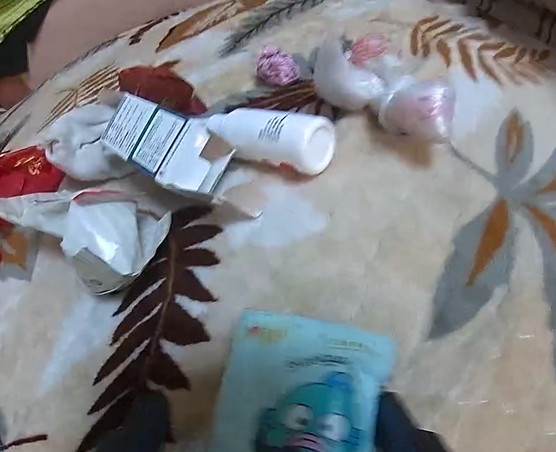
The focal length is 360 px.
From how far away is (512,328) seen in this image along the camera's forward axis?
112mm

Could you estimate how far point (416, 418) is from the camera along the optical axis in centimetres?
10.1

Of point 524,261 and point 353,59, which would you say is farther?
point 353,59

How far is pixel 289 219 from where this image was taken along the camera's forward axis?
0.547 ft

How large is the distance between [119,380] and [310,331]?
8.5 centimetres

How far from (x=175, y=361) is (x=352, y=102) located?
16.5 cm

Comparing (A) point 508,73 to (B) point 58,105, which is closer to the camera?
(A) point 508,73

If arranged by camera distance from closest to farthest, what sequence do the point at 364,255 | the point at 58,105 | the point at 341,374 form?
the point at 341,374
the point at 364,255
the point at 58,105

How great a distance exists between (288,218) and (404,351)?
3.17 inches

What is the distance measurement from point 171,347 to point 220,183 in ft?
0.311

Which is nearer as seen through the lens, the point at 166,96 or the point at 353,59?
the point at 353,59

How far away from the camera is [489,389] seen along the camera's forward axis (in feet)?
0.332

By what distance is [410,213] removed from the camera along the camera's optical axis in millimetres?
155

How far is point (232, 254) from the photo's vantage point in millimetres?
160

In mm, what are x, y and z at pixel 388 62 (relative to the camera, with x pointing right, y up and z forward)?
(61, 96, 181)

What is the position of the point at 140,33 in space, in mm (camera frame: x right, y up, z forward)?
(-190, 289, 432)

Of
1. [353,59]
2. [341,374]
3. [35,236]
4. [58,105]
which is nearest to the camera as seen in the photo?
[341,374]

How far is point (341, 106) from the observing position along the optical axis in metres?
0.206

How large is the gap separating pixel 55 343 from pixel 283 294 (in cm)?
12.0

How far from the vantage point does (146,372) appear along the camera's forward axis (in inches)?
5.08

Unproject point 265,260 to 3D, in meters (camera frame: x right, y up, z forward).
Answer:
(-0.006, -0.015, 0.154)

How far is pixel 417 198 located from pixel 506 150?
0.234 feet

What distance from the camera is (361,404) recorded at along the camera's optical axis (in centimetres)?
9.5
